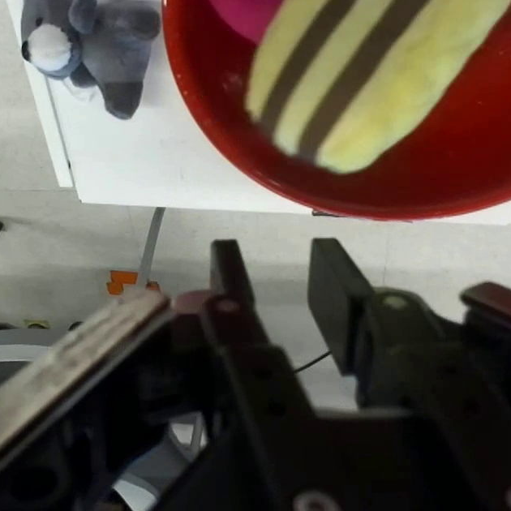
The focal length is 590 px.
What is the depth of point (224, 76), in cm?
22.4
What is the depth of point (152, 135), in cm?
29.7
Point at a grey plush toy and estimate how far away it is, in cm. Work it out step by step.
Location: (88, 39)
Endpoints: (21, 28), (147, 65)
Size in the image = √((147 − 21)² + (65 − 28)²) = 131 px
Physical size ≈ 5.5 cm
Depth = focal length × physical size ÷ size in the image = 590 × 5.5 ÷ 131 = 24.8 cm
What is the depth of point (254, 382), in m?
0.093
